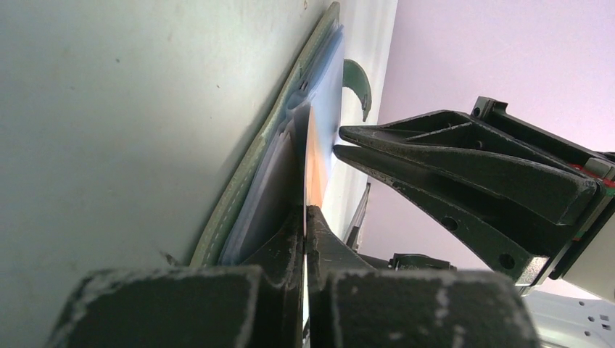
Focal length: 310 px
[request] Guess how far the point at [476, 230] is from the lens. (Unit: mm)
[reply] 163
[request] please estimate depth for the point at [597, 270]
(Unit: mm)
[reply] 143
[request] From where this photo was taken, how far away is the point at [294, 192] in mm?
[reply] 134
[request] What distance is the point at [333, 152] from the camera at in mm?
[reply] 194
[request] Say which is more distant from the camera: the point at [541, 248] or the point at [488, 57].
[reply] point at [488, 57]
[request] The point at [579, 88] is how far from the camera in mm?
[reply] 583
